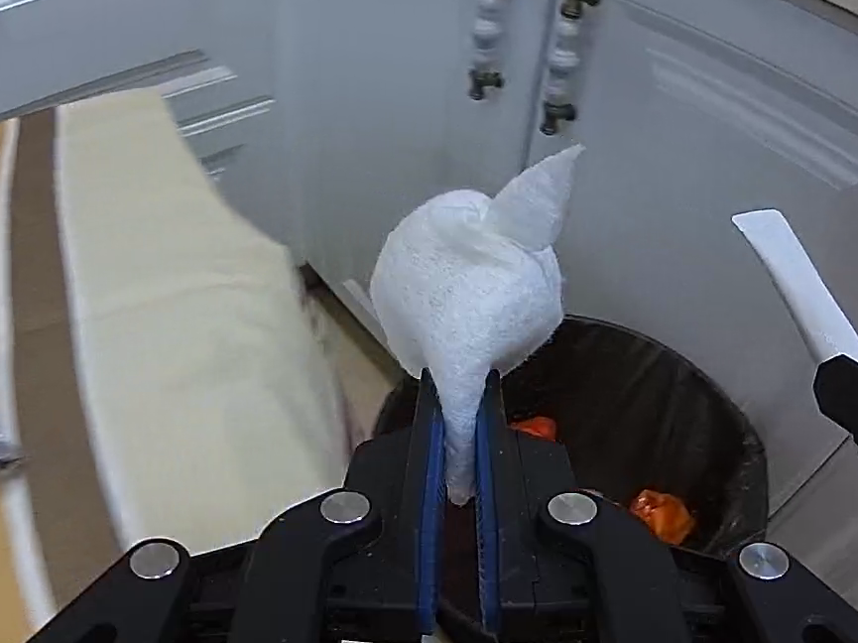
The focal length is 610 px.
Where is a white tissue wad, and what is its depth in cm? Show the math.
Position in the image: (468, 285)
Endpoints: (374, 309), (555, 328)
Span in the image = √((555 − 374)² + (328 − 309)²) = 182 px
Real span ≈ 3.8 cm
Distance from the camera = focal length × real span ÷ span in the image = 610 × 3.8 ÷ 182 = 12.7 cm
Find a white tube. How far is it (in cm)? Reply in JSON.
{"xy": [826, 330], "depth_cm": 15.7}
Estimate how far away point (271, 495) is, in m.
0.16
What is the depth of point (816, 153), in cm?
32.0
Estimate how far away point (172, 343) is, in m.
0.20
